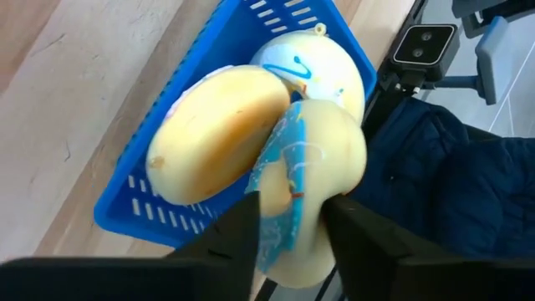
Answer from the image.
fingertips to the wrapped pastry at (x=313, y=181) under 2 inches? Return JSON.
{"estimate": true}
